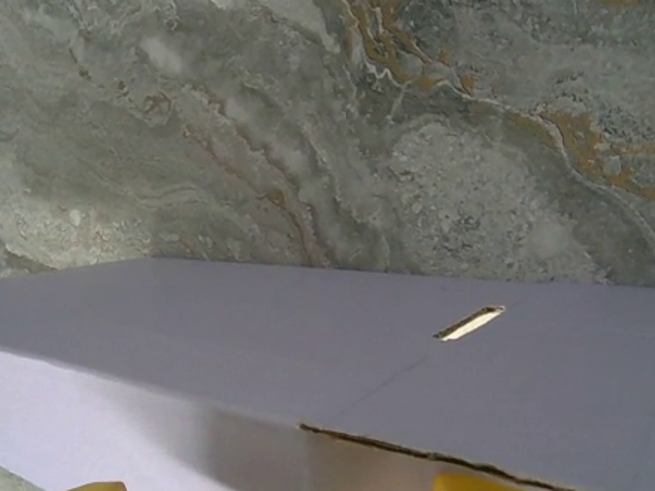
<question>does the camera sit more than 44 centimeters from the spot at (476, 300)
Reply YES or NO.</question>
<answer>NO.</answer>
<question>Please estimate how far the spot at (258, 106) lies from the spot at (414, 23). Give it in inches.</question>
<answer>Roughly 3.0 inches.</answer>
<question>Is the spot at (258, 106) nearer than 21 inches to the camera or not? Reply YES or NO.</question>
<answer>YES.</answer>
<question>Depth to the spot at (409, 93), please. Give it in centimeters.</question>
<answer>About 22.2 centimeters.</answer>
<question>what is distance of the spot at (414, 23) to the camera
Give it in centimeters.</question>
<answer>Looks like 21.9 centimeters.</answer>
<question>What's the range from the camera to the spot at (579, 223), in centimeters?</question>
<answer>19.4 centimeters or so.</answer>
